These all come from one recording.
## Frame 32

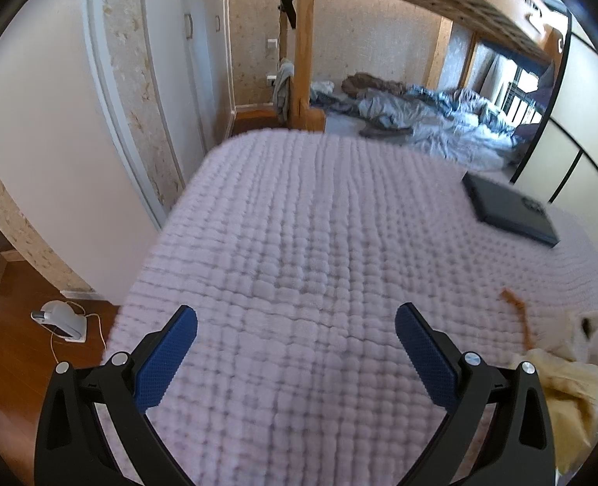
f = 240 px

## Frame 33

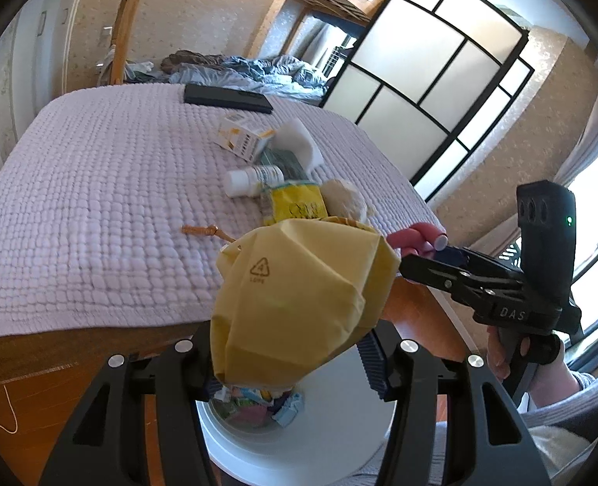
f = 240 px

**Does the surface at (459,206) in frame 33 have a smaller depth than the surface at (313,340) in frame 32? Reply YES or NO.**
NO

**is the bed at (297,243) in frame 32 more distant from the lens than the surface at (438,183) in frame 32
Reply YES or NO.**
NO

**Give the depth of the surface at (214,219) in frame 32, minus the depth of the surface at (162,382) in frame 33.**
0.105 m

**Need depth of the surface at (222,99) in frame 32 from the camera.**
approximately 1.636 m

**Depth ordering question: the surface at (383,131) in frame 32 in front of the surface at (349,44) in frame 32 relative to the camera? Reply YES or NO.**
YES

